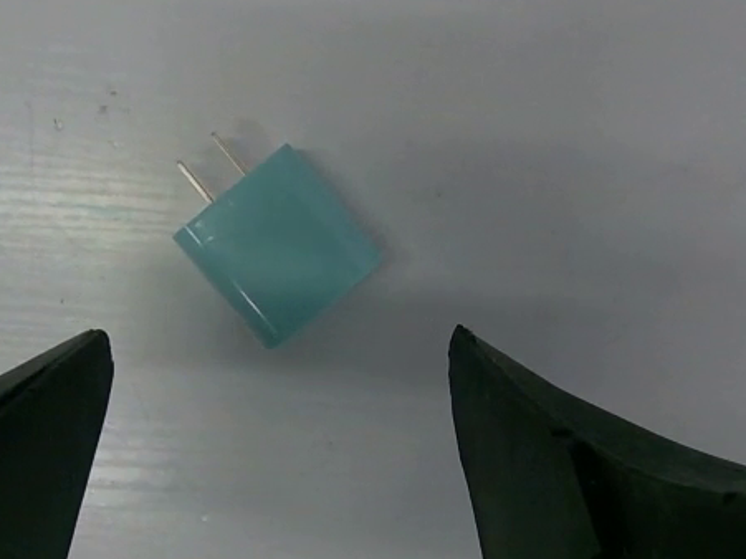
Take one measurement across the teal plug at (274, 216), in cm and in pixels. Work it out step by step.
True size: about 4.1 cm
Edge pixels: (205, 275), (321, 178)
Size in pixels = sqrt((321 - 205)^2 + (275 - 178)^2) = 151 px
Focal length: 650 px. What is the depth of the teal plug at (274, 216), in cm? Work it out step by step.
Depth = focal length * true size / size in pixels = 650 * 4.1 / 151 = 17.6 cm
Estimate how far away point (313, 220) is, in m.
0.175
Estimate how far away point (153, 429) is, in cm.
20.2
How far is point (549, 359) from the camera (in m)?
0.209
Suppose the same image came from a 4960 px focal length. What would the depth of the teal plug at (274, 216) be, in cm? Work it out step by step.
Depth = focal length * true size / size in pixels = 4960 * 4.1 / 151 = 134.7 cm
